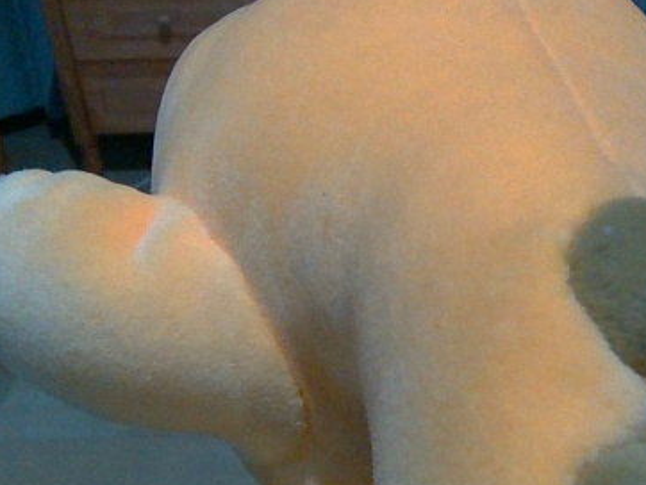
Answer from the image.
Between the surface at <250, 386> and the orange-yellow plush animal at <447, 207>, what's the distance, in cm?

4.8 cm

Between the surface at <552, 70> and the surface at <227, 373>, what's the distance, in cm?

6.6 cm

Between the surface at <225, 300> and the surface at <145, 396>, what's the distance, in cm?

2.0 cm

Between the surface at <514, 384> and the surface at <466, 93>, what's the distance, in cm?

4.7 cm

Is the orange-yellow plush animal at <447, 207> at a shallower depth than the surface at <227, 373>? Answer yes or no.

Yes

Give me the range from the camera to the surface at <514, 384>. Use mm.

62 mm

